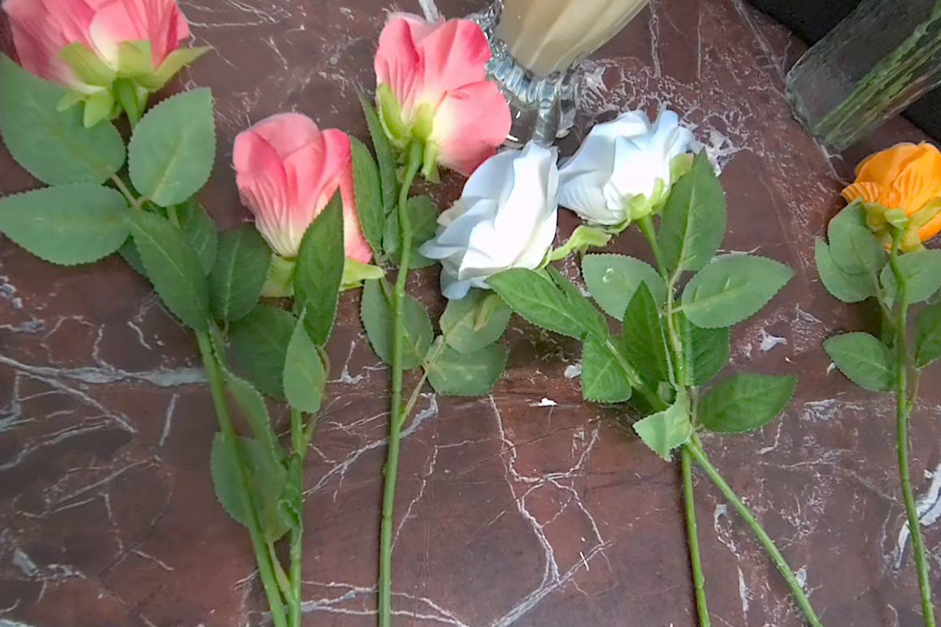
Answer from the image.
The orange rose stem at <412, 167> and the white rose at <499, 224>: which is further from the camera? The orange rose stem, it's more distant.
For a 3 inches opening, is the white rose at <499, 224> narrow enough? Yes.
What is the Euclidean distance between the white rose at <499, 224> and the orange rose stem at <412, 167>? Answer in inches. It comes to 2.7 inches.
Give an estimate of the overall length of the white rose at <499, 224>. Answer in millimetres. Around 69 millimetres long.
